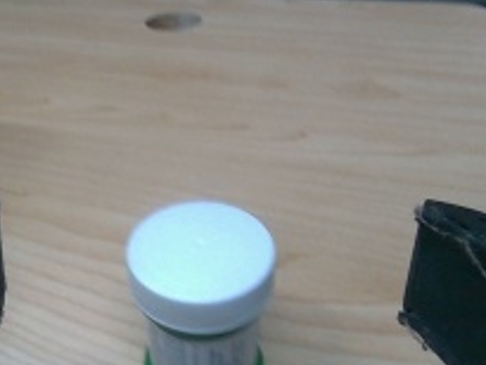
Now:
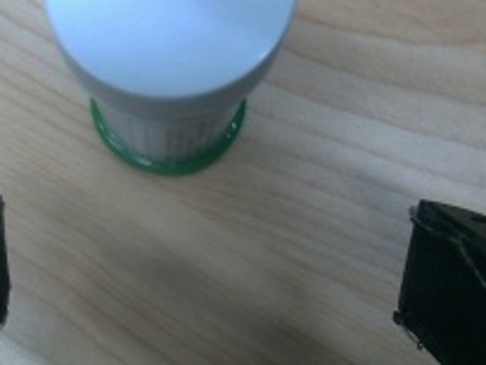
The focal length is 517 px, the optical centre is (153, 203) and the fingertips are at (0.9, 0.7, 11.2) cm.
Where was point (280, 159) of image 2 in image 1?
out of view
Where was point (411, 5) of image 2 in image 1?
[359, 283]
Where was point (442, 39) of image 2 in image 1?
[387, 299]
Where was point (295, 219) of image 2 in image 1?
out of view
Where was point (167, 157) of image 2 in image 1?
out of view
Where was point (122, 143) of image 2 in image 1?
out of view
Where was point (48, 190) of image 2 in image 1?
out of view
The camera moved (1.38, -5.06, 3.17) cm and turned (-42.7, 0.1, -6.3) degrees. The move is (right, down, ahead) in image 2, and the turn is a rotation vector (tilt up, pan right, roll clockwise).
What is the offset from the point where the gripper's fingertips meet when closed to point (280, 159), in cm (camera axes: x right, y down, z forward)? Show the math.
In image 1: out of view, so can't triangulate
Estimated depth ≈ 13.1 cm
Right of the camera = (x − centre x) × depth / focal length = (280 − 153) × 13.1 / 517 = 3.2 cm
Down from the camera = (y − centre y) × depth / focal length = (159 − 203) × 13.1 / 517 = -1.1 cm
From the fingertips = (right, down, depth) − fingertips = (3.2, -1.1, 13.1) − (0.9, 0.7, 11.2) = (2.3, -1.8, 1.9) cm
Between the fingers? no
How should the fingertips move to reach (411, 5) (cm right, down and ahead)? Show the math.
In image 1: (359, 283)
Lens distortion: small
Corrected for the turn = (359, 283) rotated by (42.7, -0.1, 6.3) degrees = (405, -114)
Parallax in y = -114 − 5 = -119 px
Pixels from centre = -114 − 203 = -317 px
Depth = (focal length × move down − pixels from centre × move ahead) / parallax = (517 × (-5.06) − (-317) × 3.17) / (-119) = (-2616.02 − (-1004.89)) / (-119) = -1611.13 / (-119) = 13.5 cm
Right of the camera = (x − centre x) × depth / focal length = (411 − 153) × 13.5 / 517 = 6.7 cm
Down from the camera = (y − centre y) × depth / focal length = (5 − 203) × 13.5 / 517 = -5.2 cm
From the fingertips = (right, down, depth) − fingertips = (6.7, -5.2, 13.5) − (0.9, 0.7, 11.2) = (5.8, -5.9, 2.3) cm
Between the fingers? no
